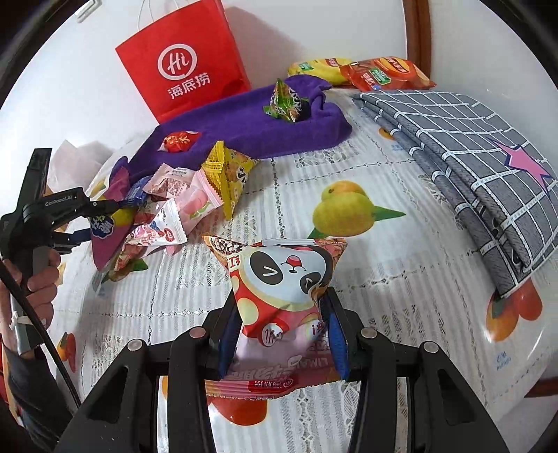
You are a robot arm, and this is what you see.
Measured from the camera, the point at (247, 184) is 22.3 centimeters away.
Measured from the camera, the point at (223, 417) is 10.0 centimeters away.
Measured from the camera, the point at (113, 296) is 17.4 centimeters away.
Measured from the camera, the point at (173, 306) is 15.5 centimeters away.
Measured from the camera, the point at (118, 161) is 26.5 centimeters away.
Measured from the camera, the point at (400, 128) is 20.5 centimeters away.
